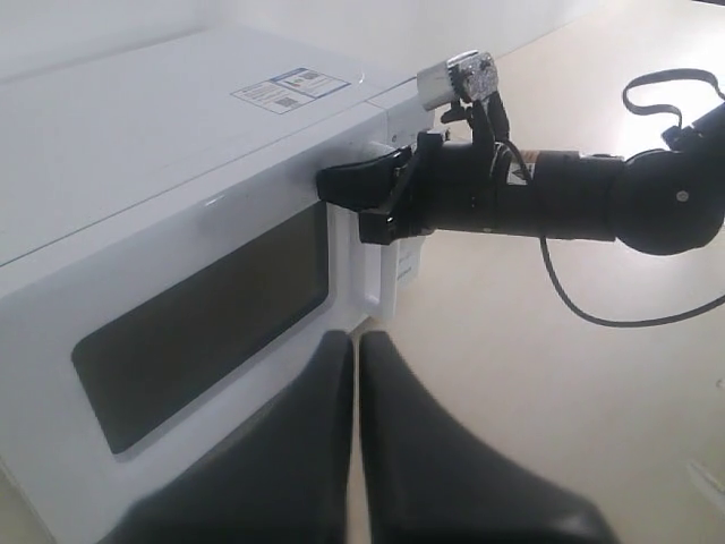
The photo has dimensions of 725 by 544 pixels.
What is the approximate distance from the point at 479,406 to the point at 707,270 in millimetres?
388

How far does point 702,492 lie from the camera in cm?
47.6

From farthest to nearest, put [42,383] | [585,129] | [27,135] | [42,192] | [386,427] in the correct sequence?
[585,129] > [27,135] > [42,192] > [42,383] > [386,427]

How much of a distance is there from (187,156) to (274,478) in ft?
1.254

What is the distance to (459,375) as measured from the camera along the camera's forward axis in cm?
57.8

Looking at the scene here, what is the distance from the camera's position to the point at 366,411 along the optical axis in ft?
0.287

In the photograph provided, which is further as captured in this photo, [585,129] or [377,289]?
[585,129]

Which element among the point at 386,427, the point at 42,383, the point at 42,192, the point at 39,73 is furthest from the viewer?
the point at 39,73

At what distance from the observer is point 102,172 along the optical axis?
1.292 feet

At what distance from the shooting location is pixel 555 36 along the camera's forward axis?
1520 mm

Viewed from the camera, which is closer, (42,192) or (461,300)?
(42,192)

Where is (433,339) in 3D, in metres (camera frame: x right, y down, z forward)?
(0.081, 0.103, 0.620)

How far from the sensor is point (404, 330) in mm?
631

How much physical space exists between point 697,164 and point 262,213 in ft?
0.936

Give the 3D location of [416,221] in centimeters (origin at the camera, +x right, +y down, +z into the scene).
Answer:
(4.4, -2.0, 44.2)

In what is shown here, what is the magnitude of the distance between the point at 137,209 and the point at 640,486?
461 mm

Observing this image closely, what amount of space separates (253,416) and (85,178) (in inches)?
10.28

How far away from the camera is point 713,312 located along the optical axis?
25.71 inches

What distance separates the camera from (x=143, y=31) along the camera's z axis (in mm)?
616

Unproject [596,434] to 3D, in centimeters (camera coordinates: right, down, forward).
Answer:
(21.9, 17.4, 52.2)

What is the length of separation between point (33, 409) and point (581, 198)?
0.368 metres

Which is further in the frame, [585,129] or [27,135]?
[585,129]

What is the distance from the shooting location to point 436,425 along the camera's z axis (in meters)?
0.077
